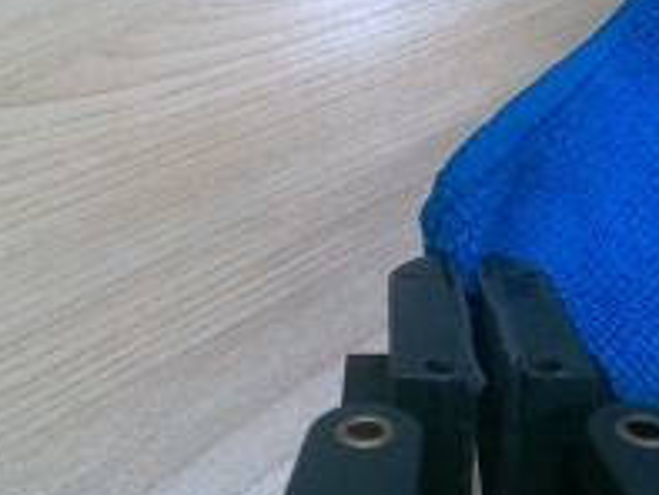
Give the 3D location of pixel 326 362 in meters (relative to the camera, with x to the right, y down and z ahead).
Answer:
(0.000, 0.022, 0.138)

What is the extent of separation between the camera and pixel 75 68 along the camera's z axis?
18.5 cm

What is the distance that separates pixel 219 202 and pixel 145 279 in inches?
0.91

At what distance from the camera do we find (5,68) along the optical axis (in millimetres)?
185

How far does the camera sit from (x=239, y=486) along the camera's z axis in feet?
0.42

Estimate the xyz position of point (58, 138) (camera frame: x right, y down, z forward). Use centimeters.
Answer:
(-6.1, -2.5, 17.2)

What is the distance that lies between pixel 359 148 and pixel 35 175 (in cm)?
7.2

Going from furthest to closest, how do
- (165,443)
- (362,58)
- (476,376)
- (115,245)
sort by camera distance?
(362,58) → (115,245) → (165,443) → (476,376)

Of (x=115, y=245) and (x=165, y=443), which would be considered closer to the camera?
(x=165, y=443)

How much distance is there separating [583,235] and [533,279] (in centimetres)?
3.3

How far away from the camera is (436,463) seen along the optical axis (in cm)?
7.8

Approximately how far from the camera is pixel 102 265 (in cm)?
15.3

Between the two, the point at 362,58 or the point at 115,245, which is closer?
the point at 115,245

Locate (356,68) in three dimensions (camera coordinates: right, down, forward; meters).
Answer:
(0.007, -0.044, 0.181)

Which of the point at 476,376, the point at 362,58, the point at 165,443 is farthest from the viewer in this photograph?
the point at 362,58

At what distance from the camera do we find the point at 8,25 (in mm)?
194

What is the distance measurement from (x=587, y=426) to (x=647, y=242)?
64mm

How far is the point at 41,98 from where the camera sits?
0.18 meters

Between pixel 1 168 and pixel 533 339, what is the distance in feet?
0.43

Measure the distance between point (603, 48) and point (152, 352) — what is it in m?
0.11

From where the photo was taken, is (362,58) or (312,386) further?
(362,58)

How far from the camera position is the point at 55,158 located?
0.17m

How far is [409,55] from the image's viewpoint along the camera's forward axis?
0.18 m
